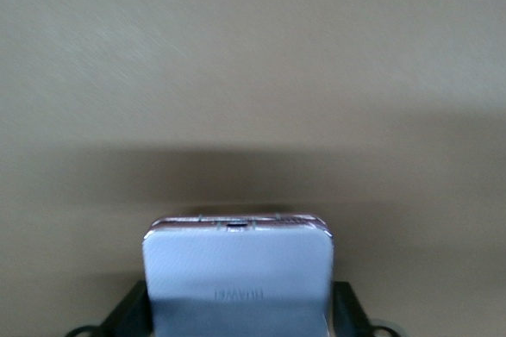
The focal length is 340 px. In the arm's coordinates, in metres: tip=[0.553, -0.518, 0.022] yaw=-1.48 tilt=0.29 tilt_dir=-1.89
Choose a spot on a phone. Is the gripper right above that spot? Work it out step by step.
Phone: pixel (240, 283)
Going straight down, the gripper lands at: (243, 292)
Offset right in the image ≈ -0.006 m
Offset up in the image ≈ 0.020 m
Image right, in the arm's axes = (cos(yaw), sin(yaw)) = (cos(-1.48), sin(-1.48)) = (0.091, -0.996)
Image up, in the arm's axes = (-sin(yaw), cos(yaw)) = (0.996, 0.091)
Move = offset right × image right + offset up × image up = -0.006 × (0.091, -0.996) + 0.020 × (0.996, 0.091) = (0.019, 0.008) m
Goal = tip + move = (0.553, -0.518) + (0.019, 0.008) = (0.572, -0.510) m
Length of the move = √(0.019² + 0.008²) = 0.021 m
Lined up (within 0.02 m)? 0.021 ≥ 0.02, so no
